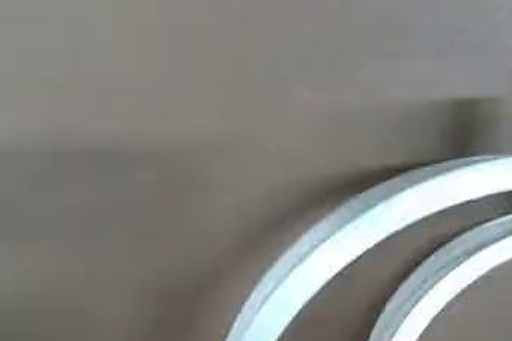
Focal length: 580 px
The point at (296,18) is 0.0 centimeters above the table.
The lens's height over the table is 17.5 centimeters.
